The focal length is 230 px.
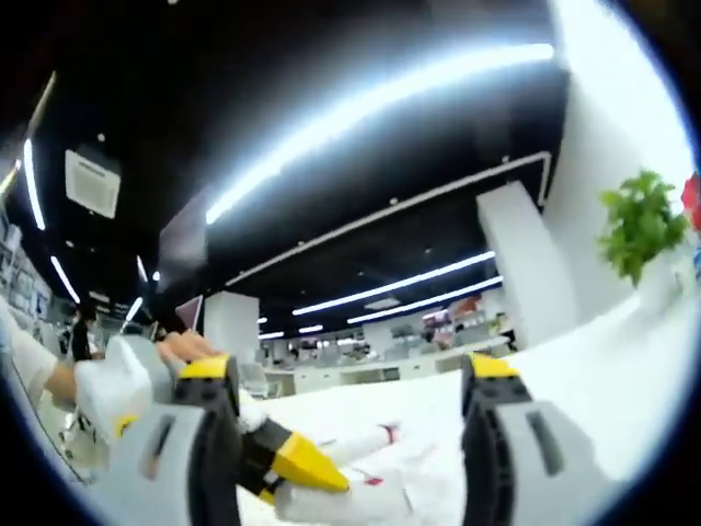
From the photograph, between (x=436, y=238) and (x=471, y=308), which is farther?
(x=471, y=308)

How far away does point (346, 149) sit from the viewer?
2.182m

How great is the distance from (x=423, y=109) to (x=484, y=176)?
119.0cm

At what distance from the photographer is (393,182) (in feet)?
8.693

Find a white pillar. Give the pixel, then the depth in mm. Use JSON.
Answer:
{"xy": [526, 263], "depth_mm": 2093}

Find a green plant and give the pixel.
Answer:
[639,225]

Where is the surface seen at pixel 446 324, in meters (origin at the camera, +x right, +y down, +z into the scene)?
(2.240, 1.503, 4.799)

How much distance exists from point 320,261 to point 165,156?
3022 millimetres

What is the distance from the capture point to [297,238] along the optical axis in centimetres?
343.7

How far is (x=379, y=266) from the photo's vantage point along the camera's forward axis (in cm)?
443.8

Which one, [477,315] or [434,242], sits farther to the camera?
[477,315]

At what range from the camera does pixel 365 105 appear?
4.669 feet

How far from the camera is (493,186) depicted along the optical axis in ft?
8.785

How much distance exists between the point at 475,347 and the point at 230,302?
185.84 inches

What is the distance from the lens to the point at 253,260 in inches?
151.03

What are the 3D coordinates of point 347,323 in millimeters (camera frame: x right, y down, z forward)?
(-38, 1532, 5335)

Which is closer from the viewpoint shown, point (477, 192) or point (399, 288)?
point (477, 192)

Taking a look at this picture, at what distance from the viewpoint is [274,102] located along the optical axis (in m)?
1.548

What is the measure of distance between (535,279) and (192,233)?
3046 mm
